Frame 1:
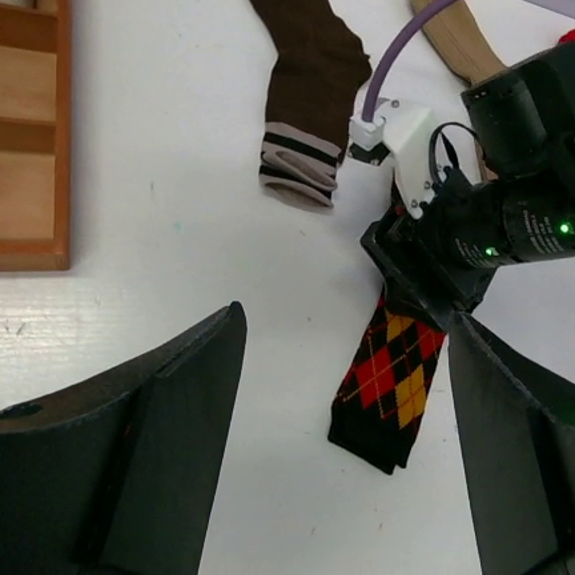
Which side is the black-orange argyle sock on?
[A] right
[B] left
[A] right
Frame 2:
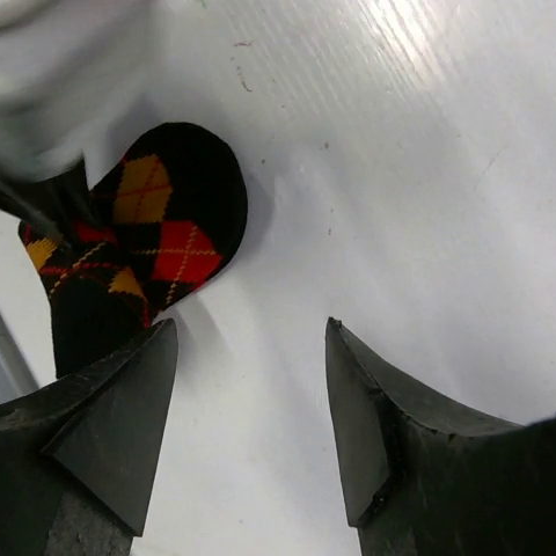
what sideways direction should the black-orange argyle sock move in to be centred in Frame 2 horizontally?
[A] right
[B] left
[A] right
